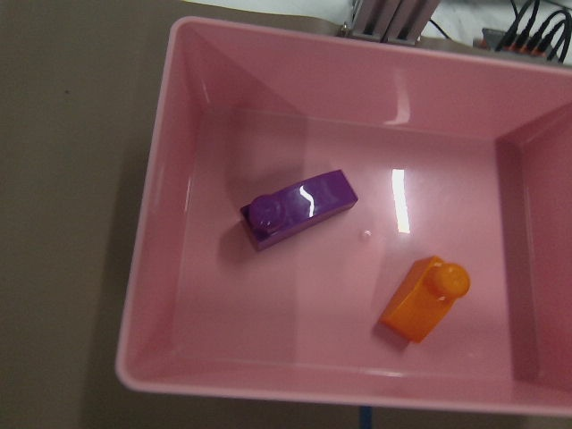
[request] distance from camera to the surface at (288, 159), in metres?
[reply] The surface at (288, 159) sits about 0.372m away.
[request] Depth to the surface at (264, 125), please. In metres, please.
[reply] 0.379m or so.
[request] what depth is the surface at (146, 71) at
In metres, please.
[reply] Maybe 0.384m.
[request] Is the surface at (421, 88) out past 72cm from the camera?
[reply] no
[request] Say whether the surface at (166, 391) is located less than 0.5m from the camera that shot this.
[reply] yes
